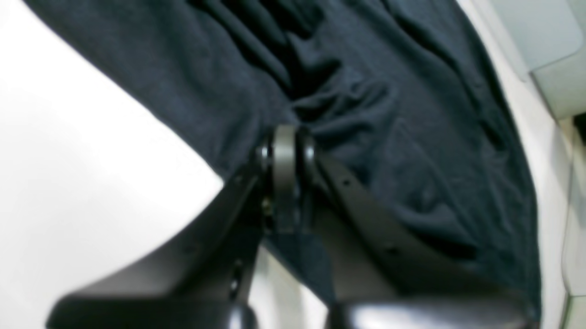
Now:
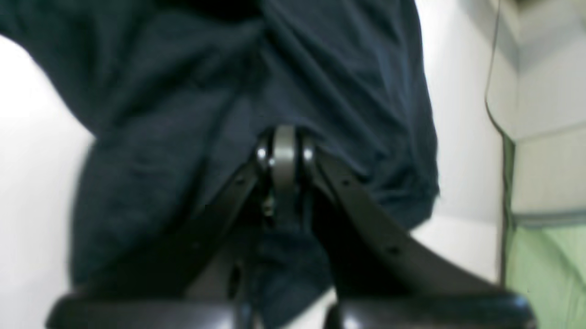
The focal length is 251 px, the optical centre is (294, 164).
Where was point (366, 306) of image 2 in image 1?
on the gripper
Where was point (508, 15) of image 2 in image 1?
[579, 163]
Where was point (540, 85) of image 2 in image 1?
out of view
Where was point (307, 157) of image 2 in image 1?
on the gripper
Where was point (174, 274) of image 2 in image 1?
on the gripper
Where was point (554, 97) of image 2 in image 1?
out of view
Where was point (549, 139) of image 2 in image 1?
out of view
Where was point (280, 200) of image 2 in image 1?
on the gripper
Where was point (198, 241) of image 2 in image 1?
on the gripper
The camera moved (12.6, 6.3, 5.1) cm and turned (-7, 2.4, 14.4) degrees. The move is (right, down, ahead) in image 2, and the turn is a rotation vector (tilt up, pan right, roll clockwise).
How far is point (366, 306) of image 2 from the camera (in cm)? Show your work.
Same point in image 1: it moves with the camera, so can't triangulate
Depth by eye ≈ 3.7 cm
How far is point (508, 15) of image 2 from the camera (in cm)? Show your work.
Same point in image 1: (579, 163)
Lens distortion: too large to triangulate
Depth by eye ≈ 41.0 cm
